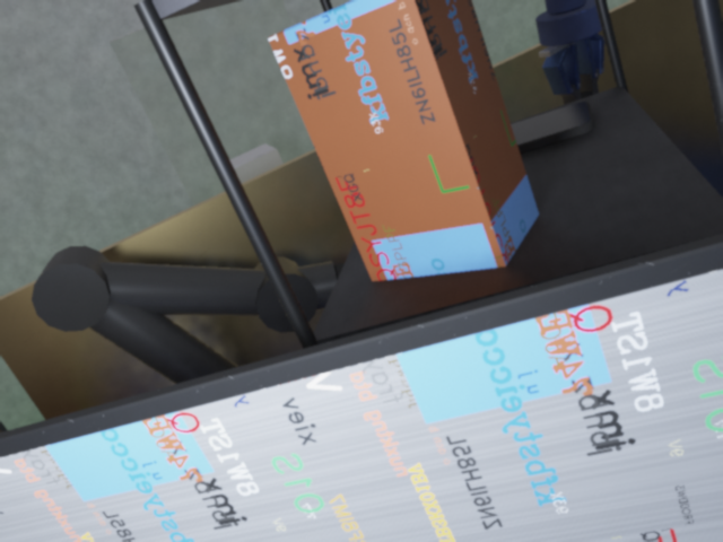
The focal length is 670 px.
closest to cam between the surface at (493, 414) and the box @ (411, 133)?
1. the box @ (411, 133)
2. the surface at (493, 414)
2
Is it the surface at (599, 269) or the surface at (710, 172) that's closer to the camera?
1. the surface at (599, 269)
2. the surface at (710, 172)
1
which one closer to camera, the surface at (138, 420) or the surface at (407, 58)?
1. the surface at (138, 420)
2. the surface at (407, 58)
1
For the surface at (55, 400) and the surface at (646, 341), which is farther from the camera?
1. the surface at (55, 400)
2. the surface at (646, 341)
1
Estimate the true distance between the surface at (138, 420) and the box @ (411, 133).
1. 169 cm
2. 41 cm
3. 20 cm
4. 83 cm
3
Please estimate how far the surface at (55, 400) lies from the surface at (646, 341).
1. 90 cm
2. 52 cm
1
